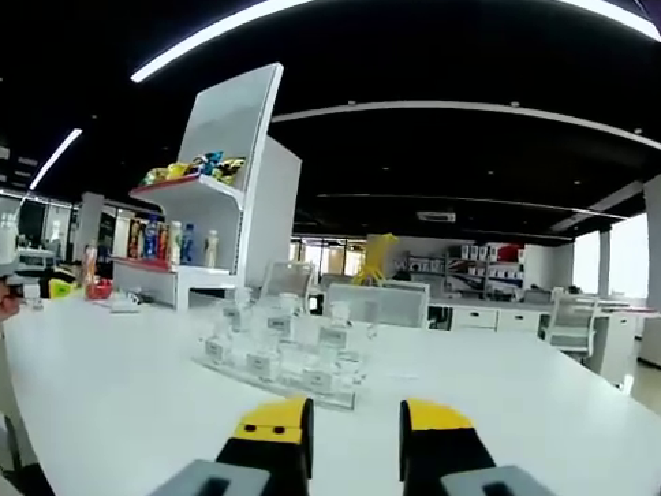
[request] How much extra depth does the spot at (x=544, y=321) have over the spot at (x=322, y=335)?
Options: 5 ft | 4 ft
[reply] 5 ft
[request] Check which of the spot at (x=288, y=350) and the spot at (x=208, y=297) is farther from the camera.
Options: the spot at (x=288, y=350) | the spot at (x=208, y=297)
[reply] the spot at (x=208, y=297)
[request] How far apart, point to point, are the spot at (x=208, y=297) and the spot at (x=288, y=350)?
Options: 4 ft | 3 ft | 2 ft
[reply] 4 ft
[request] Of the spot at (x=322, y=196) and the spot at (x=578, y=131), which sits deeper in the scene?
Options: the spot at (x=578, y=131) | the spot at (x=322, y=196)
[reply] the spot at (x=322, y=196)
